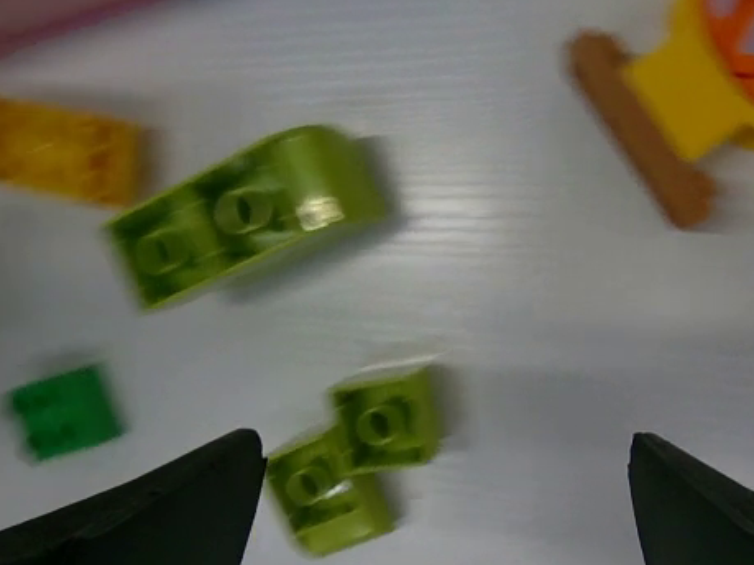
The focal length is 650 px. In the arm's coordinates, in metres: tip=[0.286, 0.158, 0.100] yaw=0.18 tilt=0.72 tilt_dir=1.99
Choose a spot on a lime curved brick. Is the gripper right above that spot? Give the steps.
Lime curved brick: at (334, 511)
Where the gripper would land: (503, 375)
Offset right in the image ≈ -0.058 m
Offset up in the image ≈ -0.049 m
Image right, in the arm's axes = (cos(yaw), sin(yaw)) = (cos(0.18), sin(0.18)) = (0.984, 0.179)
Image up, in the arm's axes = (-sin(yaw), cos(yaw)) = (-0.179, 0.984)
Move = offset right * image right + offset up * image up = -0.058 * (0.984, 0.179) + (-0.049) * (-0.179, 0.984) = (-0.048, -0.059) m
Target = tip + move = (0.286, 0.158) + (-0.048, -0.059) = (0.238, 0.099) m
Distance to move = sqrt((-0.048)^2 + (-0.059)^2) = 0.076 m
Lined up (within 0.02 m)? 0.076 >= 0.02, so no
